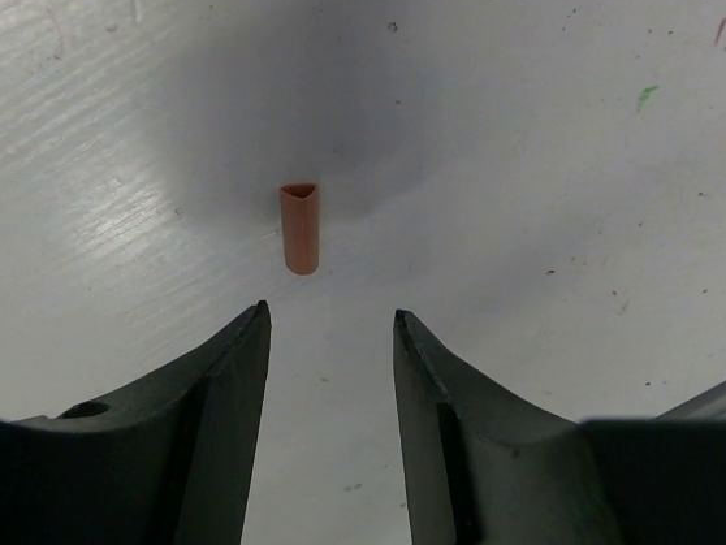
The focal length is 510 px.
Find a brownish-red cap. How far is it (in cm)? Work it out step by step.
Location: (297, 197)
Opposite edges: (299, 184), (299, 273)
Apparent size = 273 − 184 = 89 px
True size ≈ 3.2 cm
Distance = focal length × true size / apparent size = 510 × 3.2 / 89 = 18.3 cm
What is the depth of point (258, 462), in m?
0.24
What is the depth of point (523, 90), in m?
0.17
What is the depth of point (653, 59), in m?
0.18
